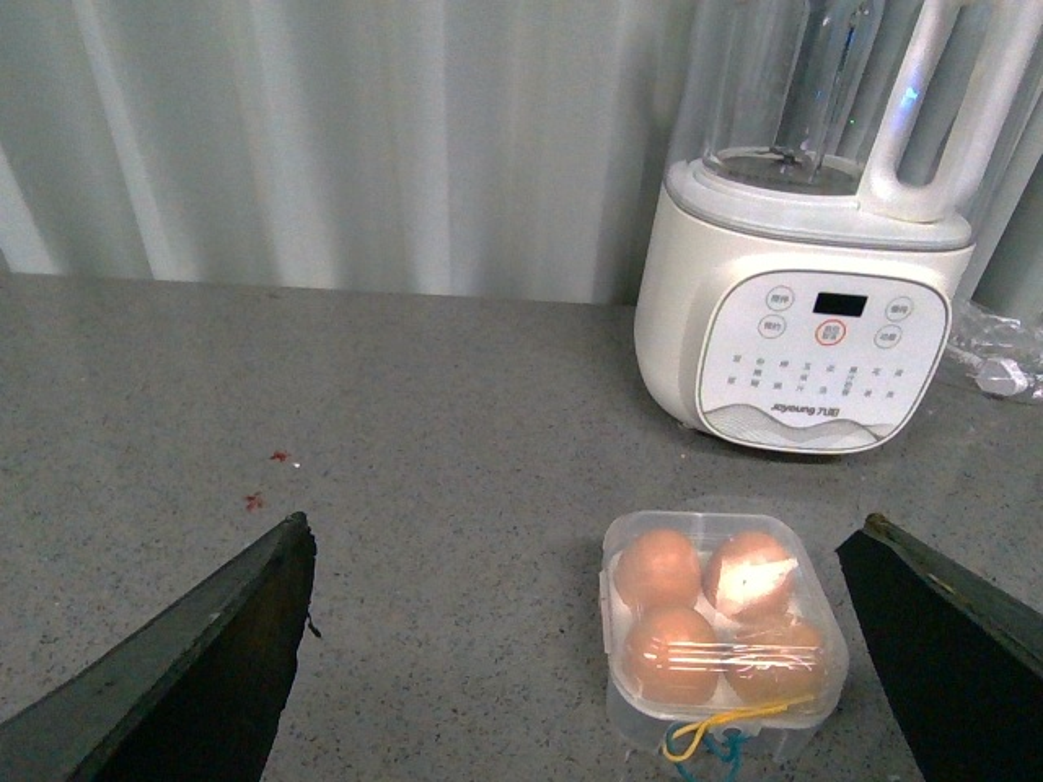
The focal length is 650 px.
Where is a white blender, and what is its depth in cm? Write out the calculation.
Location: (812, 245)
Endpoints: (665, 177), (972, 238)
Size in the image = √((972 − 665)² + (238 − 177)²) = 313 px
Actual size ≈ 19.9 cm
Distance = focal length × actual size ÷ size in the image = 650 × 19.9 ÷ 313 = 41.3 cm
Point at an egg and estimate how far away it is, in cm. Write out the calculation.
Location: (747, 582)
Endpoints: (738, 620), (761, 534)
Size in the image = √((761 − 738)² + (620 − 534)²) = 89 px
Actual size ≈ 4.4 cm
Distance = focal length × actual size ÷ size in the image = 650 × 4.4 ÷ 89 = 32.1 cm
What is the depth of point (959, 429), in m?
0.54
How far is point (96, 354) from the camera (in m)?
0.56
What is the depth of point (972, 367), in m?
0.58
